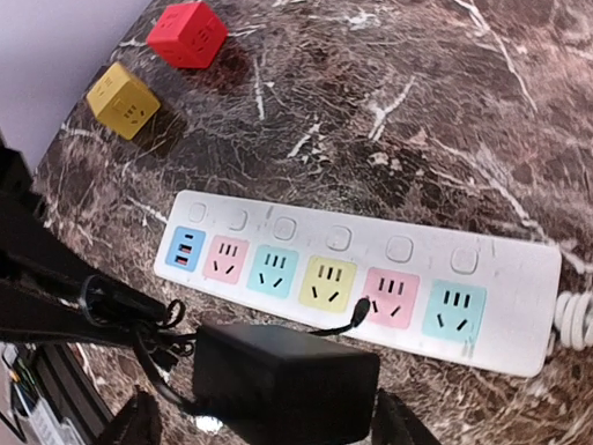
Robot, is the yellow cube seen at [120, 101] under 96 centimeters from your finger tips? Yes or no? yes
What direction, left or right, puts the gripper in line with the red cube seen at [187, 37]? left
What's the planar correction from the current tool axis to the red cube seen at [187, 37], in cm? left by 9.7 centimeters / up by 9.1 centimeters
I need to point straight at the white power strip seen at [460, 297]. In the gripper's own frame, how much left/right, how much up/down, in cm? right by 10.7 centimeters / down by 4.7 centimeters
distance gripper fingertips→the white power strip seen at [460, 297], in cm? 15.9 centimeters
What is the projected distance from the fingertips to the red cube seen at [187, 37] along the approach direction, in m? 0.374 meters
